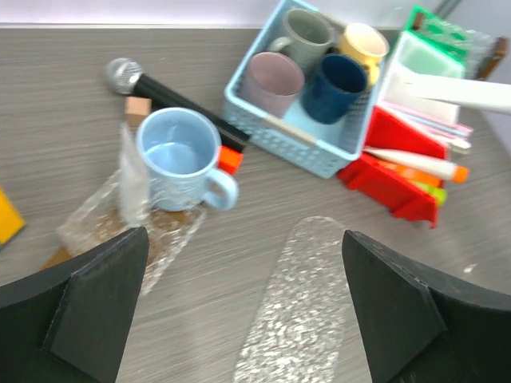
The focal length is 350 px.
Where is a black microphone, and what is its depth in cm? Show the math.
Pixel: (128, 80)
Opposite edges: (106, 67), (249, 138)
Size in pixels = sqrt((249 - 106)^2 + (138 - 67)^2) = 160 px
Physical size: about 22.8 cm
Depth = focal length * physical size / size in pixels = 350 * 22.8 / 160 = 49.9 cm
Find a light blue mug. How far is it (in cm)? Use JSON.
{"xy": [178, 135], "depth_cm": 44.7}
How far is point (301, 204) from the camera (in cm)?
52.6
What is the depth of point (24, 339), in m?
0.068
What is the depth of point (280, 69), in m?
0.535
